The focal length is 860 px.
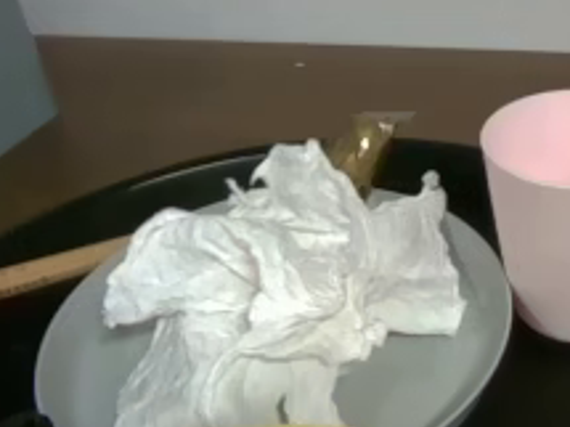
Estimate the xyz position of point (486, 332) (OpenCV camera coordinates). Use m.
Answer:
(0.081, 0.048, 0.339)

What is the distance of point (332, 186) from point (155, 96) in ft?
0.894

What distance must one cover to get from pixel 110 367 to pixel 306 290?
0.315 feet

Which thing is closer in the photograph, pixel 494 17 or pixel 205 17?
pixel 494 17

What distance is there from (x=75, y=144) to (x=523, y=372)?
34.0 centimetres

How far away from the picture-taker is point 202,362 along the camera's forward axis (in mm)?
329

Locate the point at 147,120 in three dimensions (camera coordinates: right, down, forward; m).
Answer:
(-0.085, -0.061, 0.586)

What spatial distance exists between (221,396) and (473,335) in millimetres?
102

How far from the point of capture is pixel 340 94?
22.86 inches

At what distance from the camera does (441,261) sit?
37.9cm

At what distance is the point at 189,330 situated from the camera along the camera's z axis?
13.40 inches

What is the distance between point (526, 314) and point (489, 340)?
21 millimetres

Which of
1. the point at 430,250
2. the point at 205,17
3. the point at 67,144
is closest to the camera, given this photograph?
the point at 430,250

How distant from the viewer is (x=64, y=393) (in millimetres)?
356

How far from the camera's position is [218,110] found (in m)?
0.587

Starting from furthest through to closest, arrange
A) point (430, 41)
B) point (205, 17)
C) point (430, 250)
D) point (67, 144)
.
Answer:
1. point (205, 17)
2. point (430, 41)
3. point (67, 144)
4. point (430, 250)

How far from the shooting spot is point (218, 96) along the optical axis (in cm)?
60.3

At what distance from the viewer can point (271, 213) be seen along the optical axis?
35.4 centimetres

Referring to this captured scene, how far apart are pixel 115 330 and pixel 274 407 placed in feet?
0.323

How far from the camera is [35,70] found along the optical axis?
1.943 feet

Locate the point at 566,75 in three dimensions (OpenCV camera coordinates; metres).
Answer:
(0.190, -0.093, 0.557)

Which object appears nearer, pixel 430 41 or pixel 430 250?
pixel 430 250
